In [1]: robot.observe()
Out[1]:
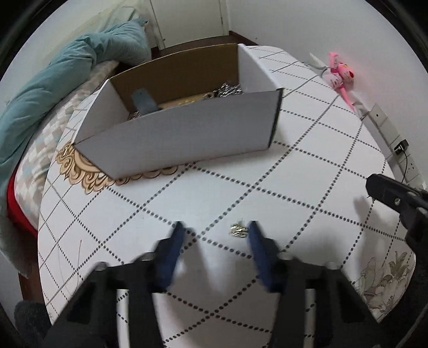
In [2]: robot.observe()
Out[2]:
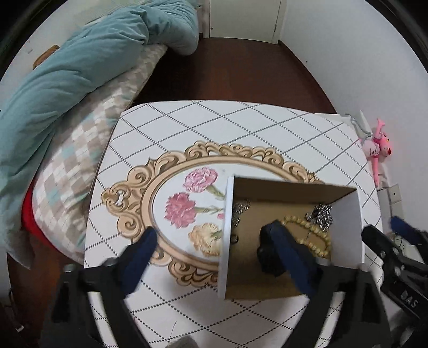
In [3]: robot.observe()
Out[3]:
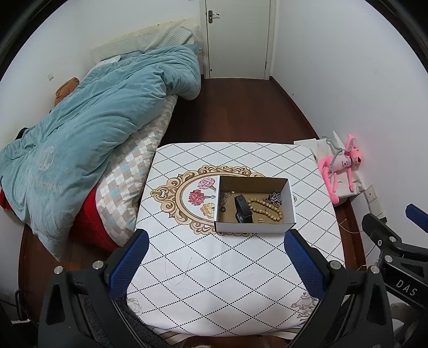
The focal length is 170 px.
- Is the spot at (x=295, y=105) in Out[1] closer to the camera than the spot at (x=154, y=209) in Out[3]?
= yep
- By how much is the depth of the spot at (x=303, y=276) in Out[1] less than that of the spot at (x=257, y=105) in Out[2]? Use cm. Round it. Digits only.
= 24
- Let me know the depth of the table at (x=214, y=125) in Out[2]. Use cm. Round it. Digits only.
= 28
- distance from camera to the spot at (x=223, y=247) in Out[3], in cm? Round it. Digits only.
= 37
